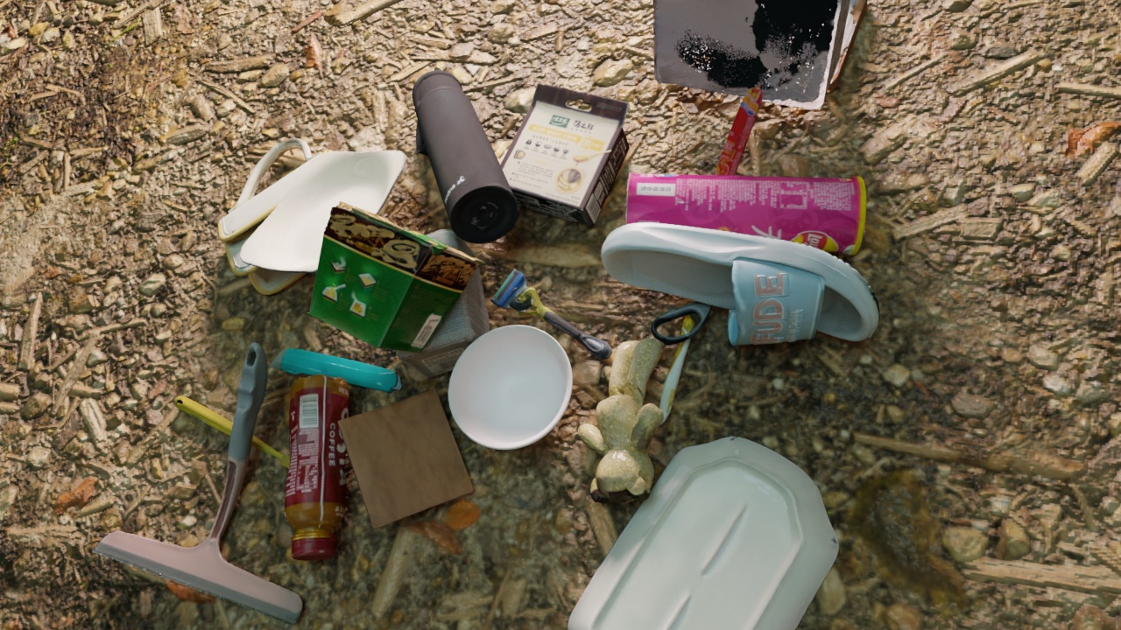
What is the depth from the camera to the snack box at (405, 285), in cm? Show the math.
Opposite edges: (324, 233), (466, 289)
Real span parallel to the image plane: about 13.7 cm
Apparent span = sqrt((466 - 324)^2 + (289 - 233)^2) = 153 px
Focal length: about 800 px
Depth = focal length * real span / apparent span = 800 * 13.7 / 153 = 71.6 cm
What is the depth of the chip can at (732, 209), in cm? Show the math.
Opposite edges: (625, 212), (865, 216)
Real span parallel to the image plane: about 22.3 cm
Apparent span = sqrt((865 - 625)^2 + (216 - 212)^2) = 240 px
Depth = focal length * real span / apparent span = 800 * 22.3 / 240 = 74.3 cm
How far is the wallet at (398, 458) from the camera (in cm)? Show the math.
Opposite edges: (388, 404), (425, 510)
Real span parallel to the image plane: about 10.8 cm
Apparent span = sqrt((425 - 388)^2 + (510 - 404)^2) = 112 px
Depth = focal length * real span / apparent span = 800 * 10.8 / 112 = 77.1 cm
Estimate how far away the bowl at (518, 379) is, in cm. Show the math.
Opposite edges: (510, 325), (510, 450)
Real span parallel to the image plane: about 11.8 cm
Apparent span = 450 - 325 = 125 px
Depth = focal length * real span / apparent span = 800 * 11.8 / 125 = 75.5 cm
